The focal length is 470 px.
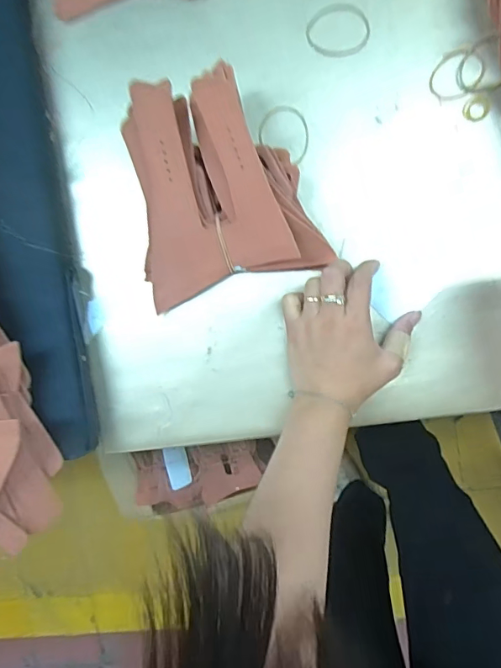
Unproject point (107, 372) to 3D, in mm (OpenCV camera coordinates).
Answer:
(-143, 38, 470)

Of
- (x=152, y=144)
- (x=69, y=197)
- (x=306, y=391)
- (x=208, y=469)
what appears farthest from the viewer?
(x=208, y=469)

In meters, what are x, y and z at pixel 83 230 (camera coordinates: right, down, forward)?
(-0.165, -0.102, 0.468)

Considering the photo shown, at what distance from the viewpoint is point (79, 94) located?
0.454 m

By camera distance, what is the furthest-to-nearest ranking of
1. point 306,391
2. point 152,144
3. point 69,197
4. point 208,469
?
point 208,469 → point 69,197 → point 306,391 → point 152,144

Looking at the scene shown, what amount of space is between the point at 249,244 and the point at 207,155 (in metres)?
0.080

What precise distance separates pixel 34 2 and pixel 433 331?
48.1 centimetres

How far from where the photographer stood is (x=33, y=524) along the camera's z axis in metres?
0.455

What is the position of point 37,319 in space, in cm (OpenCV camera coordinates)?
(-19.5, -1.3, 43.3)

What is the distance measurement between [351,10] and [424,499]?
589 mm

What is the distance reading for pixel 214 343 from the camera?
456 millimetres

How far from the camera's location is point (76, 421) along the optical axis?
43.8 centimetres

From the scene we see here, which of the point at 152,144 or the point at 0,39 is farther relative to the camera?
the point at 0,39

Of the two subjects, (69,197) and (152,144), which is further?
(69,197)

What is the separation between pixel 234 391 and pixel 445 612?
0.366m

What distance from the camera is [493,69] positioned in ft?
1.325

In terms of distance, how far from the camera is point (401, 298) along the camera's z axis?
43.2cm

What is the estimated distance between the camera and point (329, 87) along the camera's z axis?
0.425 meters

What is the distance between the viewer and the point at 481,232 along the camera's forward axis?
0.419 m

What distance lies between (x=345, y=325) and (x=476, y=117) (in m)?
0.217

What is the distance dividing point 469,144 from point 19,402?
459 millimetres

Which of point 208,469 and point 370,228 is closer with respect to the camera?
point 370,228

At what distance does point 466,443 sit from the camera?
111.7 cm
